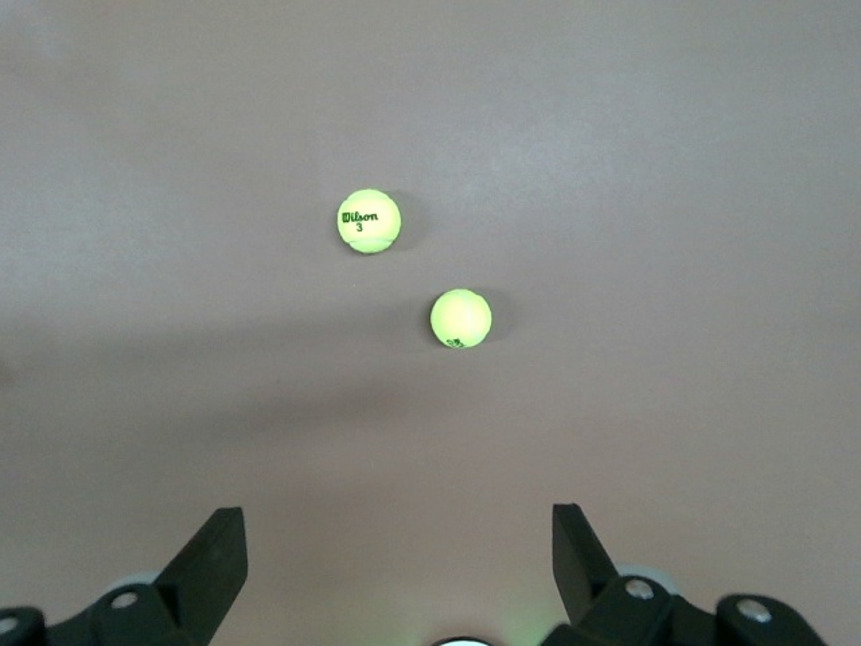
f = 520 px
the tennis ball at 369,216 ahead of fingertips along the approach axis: 0.40 meters
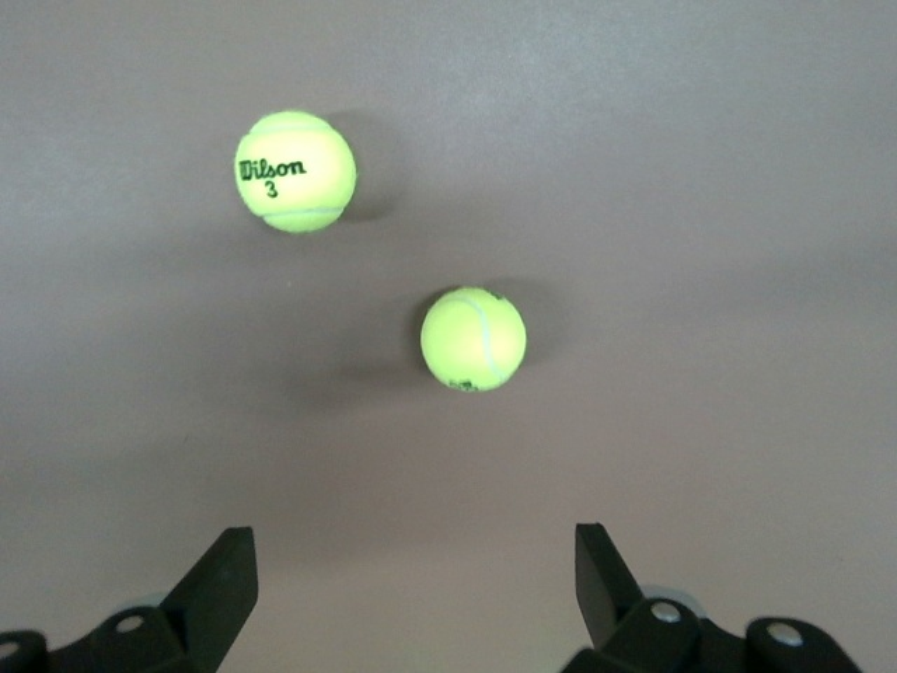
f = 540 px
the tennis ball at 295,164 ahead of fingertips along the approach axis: 0.14 meters
